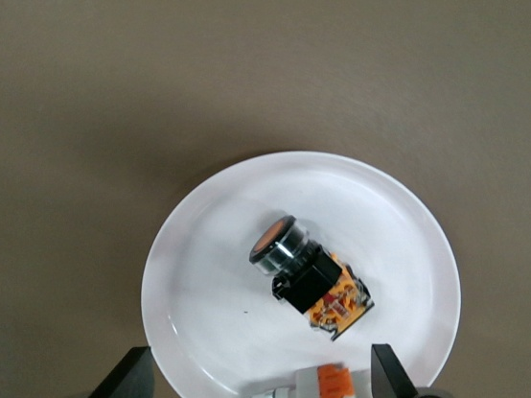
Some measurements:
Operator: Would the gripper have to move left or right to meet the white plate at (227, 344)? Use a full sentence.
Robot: Relative to my fingers, the white plate at (227, 344) is on my left.
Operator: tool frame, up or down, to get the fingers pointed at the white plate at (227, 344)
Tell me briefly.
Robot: You'd move down.
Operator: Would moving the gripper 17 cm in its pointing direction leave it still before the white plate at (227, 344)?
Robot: No.
